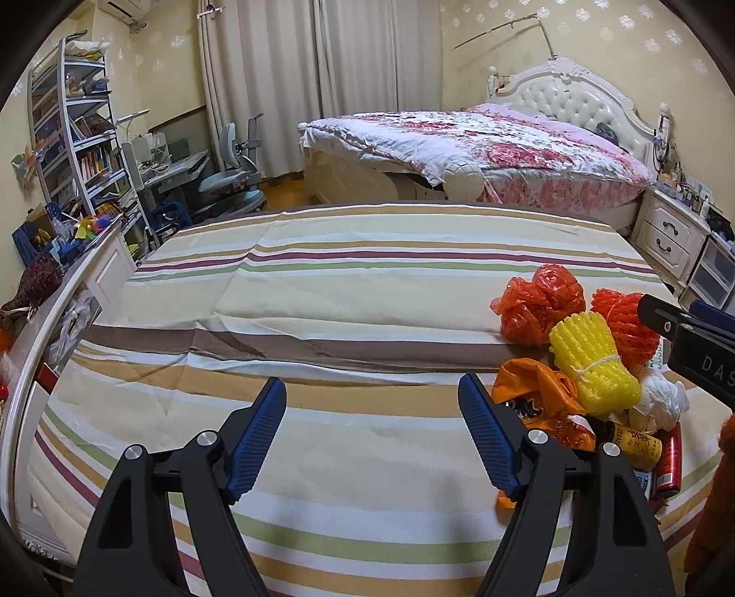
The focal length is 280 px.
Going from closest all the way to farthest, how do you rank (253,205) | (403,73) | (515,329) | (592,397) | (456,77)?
(592,397)
(515,329)
(253,205)
(403,73)
(456,77)

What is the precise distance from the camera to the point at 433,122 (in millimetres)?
1091

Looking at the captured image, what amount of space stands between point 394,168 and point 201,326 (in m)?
0.69

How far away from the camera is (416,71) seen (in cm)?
221.4

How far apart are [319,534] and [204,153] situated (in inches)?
104.64

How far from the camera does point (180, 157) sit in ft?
6.33

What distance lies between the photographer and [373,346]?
0.20 m

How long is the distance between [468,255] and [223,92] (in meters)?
2.77

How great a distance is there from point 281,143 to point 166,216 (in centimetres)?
137.3

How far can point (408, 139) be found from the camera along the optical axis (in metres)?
0.69

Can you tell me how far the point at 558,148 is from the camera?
2.698ft

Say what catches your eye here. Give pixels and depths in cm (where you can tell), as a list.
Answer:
- bookshelf (78, 137)
- striped bed sheet (322, 298): 24.3 cm
- yellow foam net (593, 363)

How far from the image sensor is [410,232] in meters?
0.32

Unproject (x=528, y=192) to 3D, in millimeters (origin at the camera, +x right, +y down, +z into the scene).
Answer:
(446, -329, 662)

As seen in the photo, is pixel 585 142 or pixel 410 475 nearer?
pixel 410 475

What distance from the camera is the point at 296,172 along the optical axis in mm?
2568

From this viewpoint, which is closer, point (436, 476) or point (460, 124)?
point (436, 476)

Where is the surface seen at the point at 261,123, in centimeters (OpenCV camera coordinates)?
(-103.5, -173.2, 208.0)
